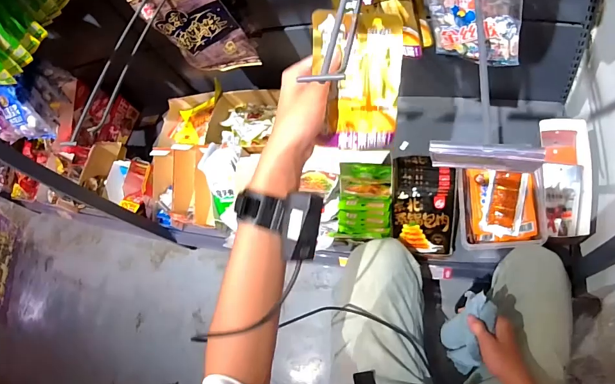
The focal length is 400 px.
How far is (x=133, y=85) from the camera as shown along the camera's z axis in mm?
1119

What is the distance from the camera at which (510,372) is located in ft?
1.466

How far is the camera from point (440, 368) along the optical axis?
821 millimetres

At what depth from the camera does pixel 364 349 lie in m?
0.584

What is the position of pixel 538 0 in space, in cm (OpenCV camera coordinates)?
(38.7, -32.8, 52.9)

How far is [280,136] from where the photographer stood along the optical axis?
1.295 feet

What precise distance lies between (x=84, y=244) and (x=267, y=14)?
114.5 cm

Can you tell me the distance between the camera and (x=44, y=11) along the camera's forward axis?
52.1 centimetres

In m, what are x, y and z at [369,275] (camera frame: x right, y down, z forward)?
(0.103, 0.141, 0.647)

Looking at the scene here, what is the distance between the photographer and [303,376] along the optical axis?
3.099ft

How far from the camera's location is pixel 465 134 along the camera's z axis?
847 millimetres

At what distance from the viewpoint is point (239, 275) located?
0.391 metres

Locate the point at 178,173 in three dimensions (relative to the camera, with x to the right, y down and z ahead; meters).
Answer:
(-0.328, -0.045, 0.963)

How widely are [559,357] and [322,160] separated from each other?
1.854 feet

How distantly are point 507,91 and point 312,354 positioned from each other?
2.692ft
